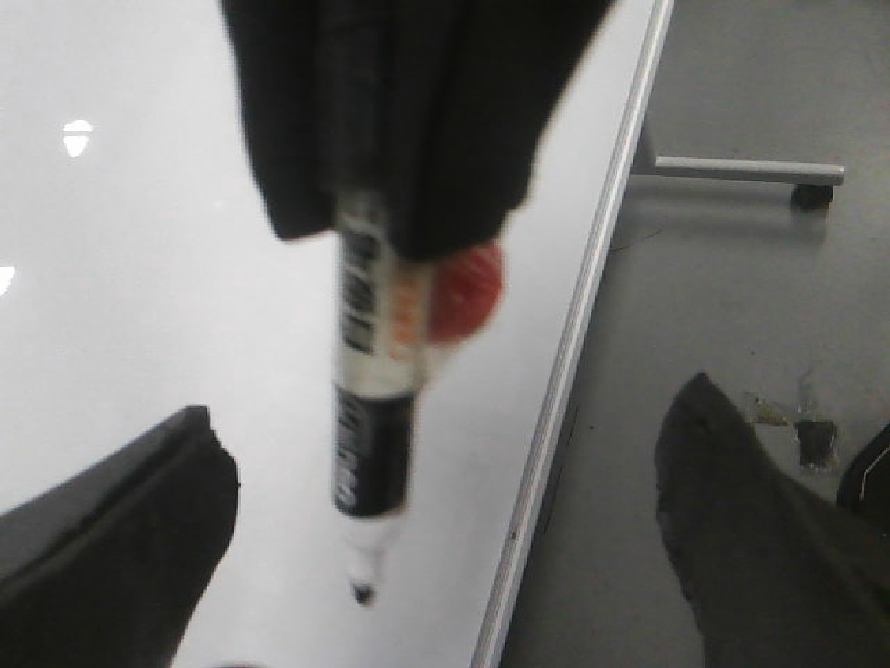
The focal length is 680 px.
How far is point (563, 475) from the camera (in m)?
1.088
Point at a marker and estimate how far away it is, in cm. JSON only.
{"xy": [384, 288], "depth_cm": 9.9}
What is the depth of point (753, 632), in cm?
8.0
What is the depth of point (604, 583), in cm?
99.4
